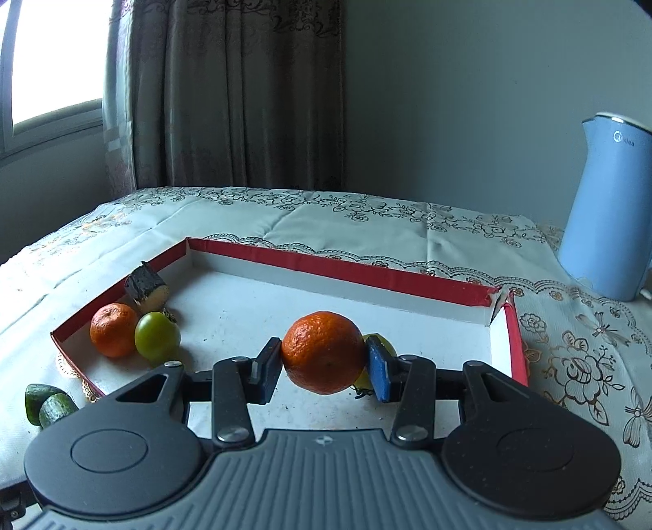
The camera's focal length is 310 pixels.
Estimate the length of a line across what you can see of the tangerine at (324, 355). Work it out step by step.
True size: about 3.6 cm
Edges: (312, 313), (335, 393)
Size in pixels = sqrt((335 - 312)^2 + (393 - 313)^2) = 83 px
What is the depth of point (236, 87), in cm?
77.0
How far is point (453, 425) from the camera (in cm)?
14.3
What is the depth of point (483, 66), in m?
0.746
